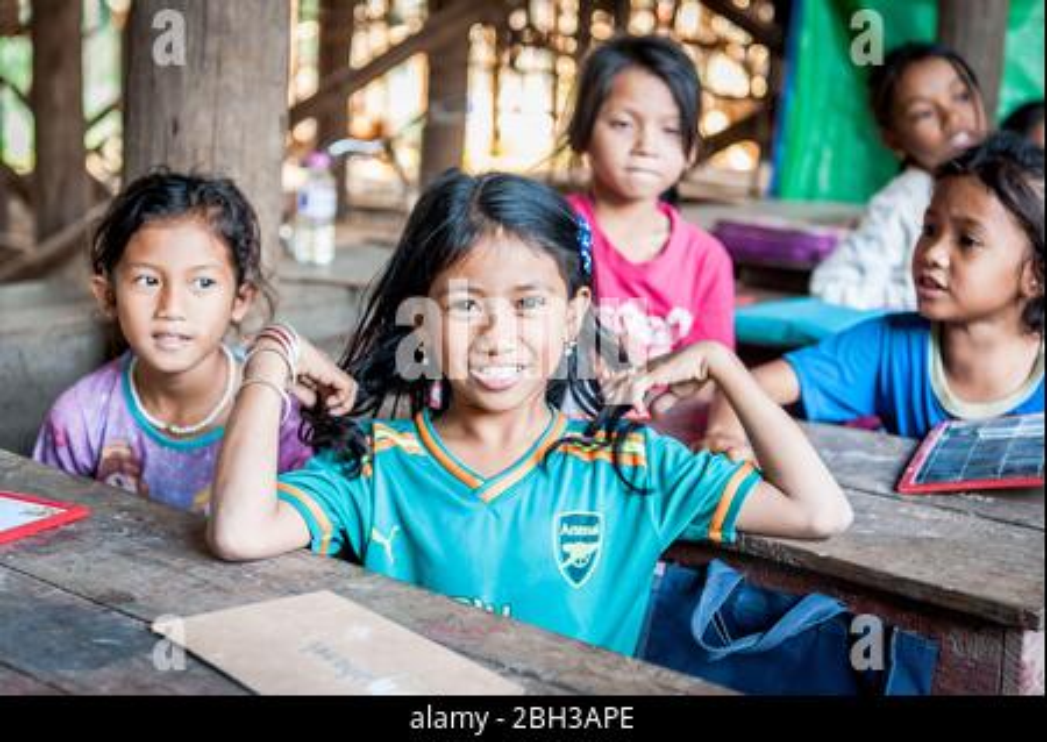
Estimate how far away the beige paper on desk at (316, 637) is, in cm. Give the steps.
Edge pixels: (151, 623), (524, 690)
Physical size ≈ 36.2 cm
Size in pixels = √((524 - 151)² + (690 - 623)²) = 379 px
Focal length ≈ 1360 px
Distance = focal length × physical size / size in pixels = 1360 × 36.2 / 379 = 129.9 cm
